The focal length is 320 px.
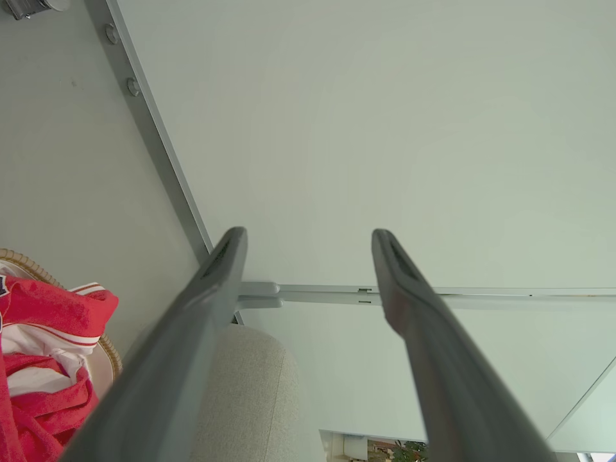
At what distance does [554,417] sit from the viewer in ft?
3.782

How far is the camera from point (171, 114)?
618mm

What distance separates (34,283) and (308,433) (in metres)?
0.533

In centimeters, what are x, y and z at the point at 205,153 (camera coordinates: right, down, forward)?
(-22.1, -16.7, 66.5)

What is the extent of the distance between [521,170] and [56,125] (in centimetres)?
80.7

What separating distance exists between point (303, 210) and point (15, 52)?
54.5 centimetres

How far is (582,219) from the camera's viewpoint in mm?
659

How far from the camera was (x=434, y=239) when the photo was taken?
2.449 ft

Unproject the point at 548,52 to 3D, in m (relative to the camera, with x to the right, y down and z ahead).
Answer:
(0.382, -0.282, 0.481)

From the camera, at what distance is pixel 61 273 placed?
17.58 inches

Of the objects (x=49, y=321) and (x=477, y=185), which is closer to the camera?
(x=49, y=321)

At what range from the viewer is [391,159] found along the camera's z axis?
0.633m

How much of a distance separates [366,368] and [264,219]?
0.680 meters

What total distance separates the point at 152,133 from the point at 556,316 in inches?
43.20

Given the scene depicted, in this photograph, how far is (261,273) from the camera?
2.844 ft

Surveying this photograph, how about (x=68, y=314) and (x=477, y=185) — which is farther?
(x=477, y=185)

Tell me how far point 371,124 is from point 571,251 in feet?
1.836

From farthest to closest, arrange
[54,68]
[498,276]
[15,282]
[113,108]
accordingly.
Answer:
1. [498,276]
2. [113,108]
3. [54,68]
4. [15,282]

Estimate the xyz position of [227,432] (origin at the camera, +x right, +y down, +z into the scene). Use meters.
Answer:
(-0.126, 0.316, 0.491)

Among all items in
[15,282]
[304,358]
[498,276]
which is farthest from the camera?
[304,358]

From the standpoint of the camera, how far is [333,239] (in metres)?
0.775

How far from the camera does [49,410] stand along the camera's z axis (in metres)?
0.296

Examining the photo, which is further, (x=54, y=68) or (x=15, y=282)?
(x=54, y=68)
